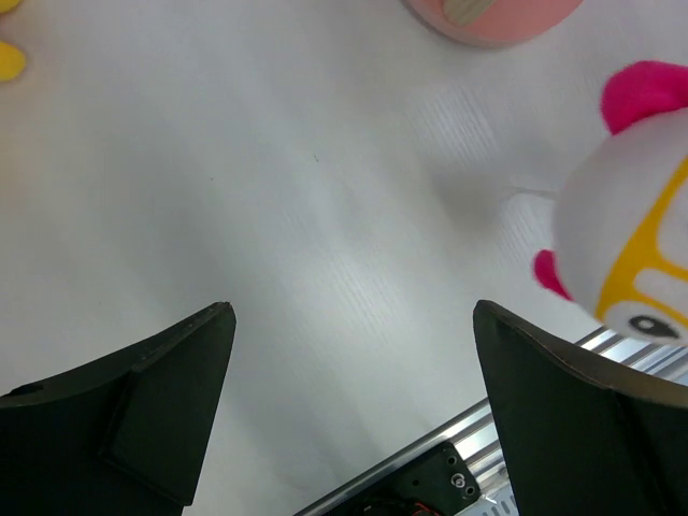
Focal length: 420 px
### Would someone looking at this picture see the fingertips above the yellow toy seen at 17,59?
no

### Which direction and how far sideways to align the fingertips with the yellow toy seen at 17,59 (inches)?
left by 9.2 inches

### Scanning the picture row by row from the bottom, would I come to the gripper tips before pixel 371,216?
yes

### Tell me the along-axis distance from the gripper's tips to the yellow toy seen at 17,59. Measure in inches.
about 8.2 inches

